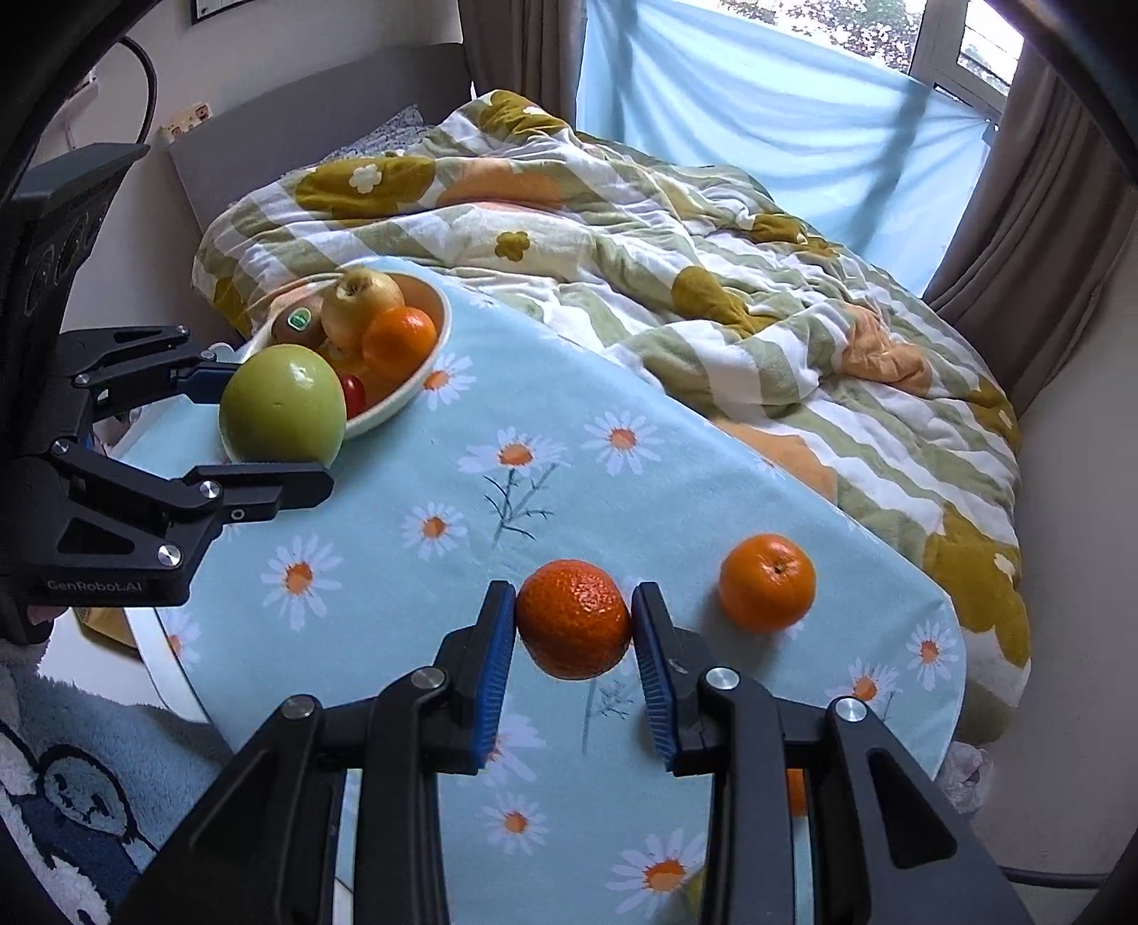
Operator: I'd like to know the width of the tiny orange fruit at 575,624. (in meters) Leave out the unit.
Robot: 0.030
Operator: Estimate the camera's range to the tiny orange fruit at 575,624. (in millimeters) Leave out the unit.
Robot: 109
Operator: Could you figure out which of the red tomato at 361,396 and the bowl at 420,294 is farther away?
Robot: bowl
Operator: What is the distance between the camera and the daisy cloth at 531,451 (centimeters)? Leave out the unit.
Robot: 29.5
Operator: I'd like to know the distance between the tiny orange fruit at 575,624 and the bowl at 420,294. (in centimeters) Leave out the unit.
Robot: 33.2
